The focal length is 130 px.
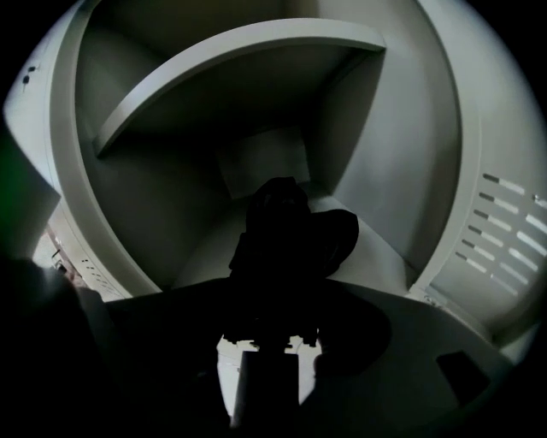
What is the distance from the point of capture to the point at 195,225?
0.774 feet

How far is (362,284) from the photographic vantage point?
0.314ft

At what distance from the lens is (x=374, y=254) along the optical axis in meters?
0.12

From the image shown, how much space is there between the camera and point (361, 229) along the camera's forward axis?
0.510 feet

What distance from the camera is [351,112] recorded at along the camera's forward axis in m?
0.12

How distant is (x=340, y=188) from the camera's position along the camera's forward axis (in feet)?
0.72

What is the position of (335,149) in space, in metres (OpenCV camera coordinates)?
(0.107, -0.116, 0.195)

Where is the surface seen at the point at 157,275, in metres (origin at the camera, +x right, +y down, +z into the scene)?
(-0.148, 0.075, 0.125)

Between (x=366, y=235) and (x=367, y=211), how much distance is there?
0.116 ft

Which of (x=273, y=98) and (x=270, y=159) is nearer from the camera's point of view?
(x=273, y=98)

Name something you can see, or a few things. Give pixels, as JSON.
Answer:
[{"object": "shelf", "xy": [239, 77]}]

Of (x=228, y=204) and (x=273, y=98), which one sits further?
(x=228, y=204)

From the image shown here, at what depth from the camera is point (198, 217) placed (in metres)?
0.25

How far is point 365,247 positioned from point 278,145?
14.68 inches

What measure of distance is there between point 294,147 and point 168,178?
0.35m

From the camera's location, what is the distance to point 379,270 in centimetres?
10.0

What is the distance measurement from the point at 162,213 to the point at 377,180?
0.947 ft

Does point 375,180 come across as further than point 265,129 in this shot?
No
